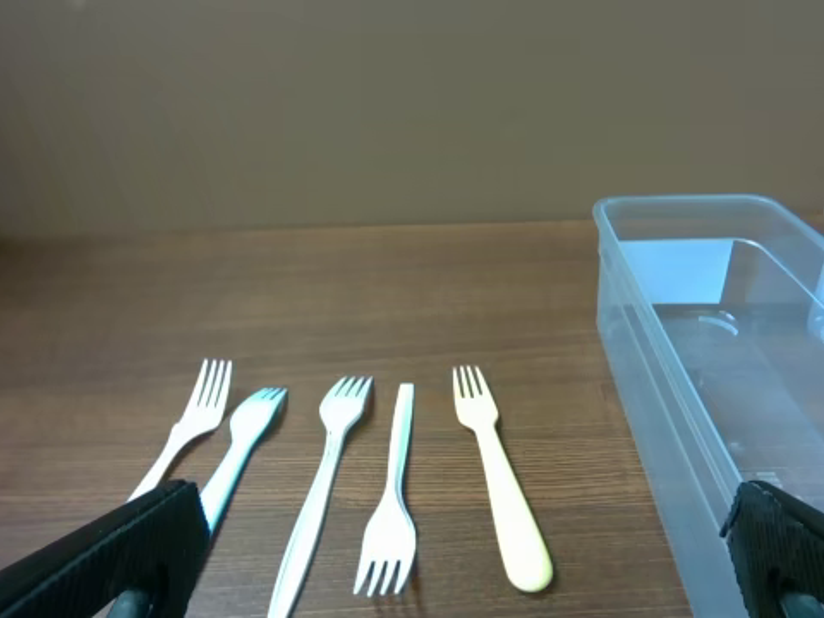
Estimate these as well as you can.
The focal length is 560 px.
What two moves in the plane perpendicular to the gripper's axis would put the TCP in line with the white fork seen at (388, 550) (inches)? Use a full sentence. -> Aligning the claw with the white fork seen at (388, 550) in the gripper frame takes 1.6 in left and 6.1 in down.
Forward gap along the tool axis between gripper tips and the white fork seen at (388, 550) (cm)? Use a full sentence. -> The along-axis distance from the fingertips to the white fork seen at (388, 550) works out to 12.4 cm.
